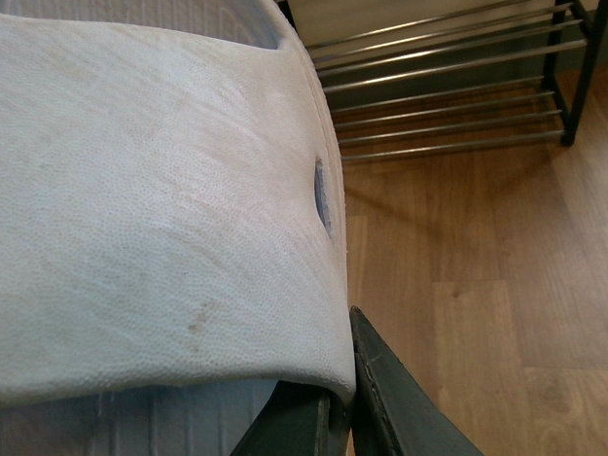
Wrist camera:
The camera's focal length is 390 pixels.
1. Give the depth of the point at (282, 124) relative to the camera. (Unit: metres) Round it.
That's 0.08 metres.
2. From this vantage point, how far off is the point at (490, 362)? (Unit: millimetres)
Close to 477 millimetres.
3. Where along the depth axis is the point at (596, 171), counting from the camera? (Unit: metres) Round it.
The point at (596, 171) sits about 0.58 metres away.
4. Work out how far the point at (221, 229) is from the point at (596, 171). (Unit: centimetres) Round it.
Around 69 centimetres.
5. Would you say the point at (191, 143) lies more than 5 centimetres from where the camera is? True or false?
true
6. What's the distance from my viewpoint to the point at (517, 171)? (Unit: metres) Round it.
Its depth is about 0.62 metres.
